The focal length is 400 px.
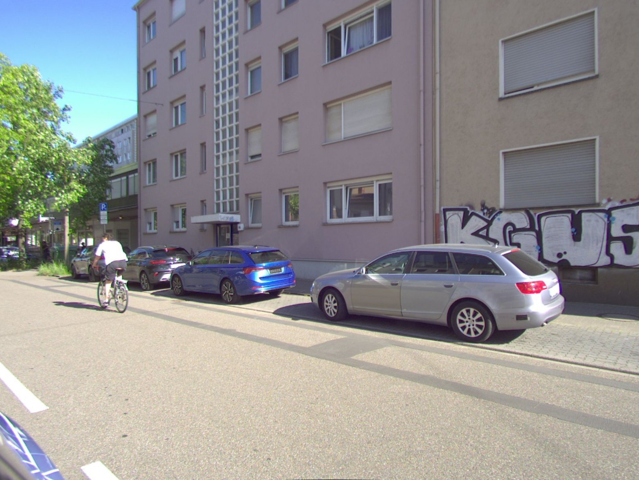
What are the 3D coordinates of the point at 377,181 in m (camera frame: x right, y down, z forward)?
(1.86, -1.83, 12.64)

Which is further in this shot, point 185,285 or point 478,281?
point 185,285

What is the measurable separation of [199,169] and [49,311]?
1125 cm

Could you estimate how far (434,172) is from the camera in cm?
1113

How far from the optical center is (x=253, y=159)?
57.5ft

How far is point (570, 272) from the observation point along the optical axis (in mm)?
8991

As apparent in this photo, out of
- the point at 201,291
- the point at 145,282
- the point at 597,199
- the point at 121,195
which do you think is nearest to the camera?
the point at 597,199

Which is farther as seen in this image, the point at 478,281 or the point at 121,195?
the point at 121,195

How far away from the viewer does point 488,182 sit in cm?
1012

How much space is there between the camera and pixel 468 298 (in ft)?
20.0

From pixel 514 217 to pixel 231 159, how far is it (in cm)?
1292

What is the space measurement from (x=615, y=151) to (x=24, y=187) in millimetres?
30301

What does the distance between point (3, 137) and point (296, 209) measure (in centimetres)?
2089

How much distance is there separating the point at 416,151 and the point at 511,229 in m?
3.44

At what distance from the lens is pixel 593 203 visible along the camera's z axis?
28.3 feet

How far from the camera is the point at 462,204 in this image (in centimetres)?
1062

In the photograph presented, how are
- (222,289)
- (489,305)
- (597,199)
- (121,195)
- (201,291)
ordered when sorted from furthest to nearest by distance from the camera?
(121,195) → (201,291) → (222,289) → (597,199) → (489,305)

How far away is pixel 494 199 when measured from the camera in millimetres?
10031

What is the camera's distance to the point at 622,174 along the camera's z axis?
8175mm

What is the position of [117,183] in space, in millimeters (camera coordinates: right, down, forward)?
(-16340, -4400, 32860)

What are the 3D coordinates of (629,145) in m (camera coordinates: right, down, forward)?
(6.49, -1.93, 8.11)

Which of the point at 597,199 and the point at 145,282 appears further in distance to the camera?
the point at 145,282

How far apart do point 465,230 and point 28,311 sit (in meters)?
11.1
